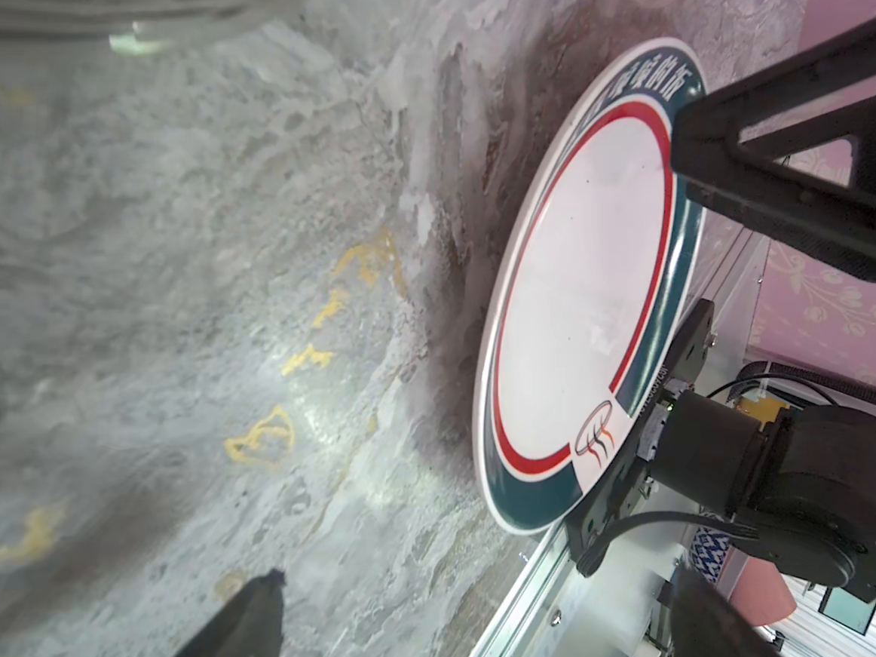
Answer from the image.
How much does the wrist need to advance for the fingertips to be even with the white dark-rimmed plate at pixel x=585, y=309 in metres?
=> Estimated 0.135 meters.
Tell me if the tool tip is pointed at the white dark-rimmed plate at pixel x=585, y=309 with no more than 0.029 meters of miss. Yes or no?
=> no
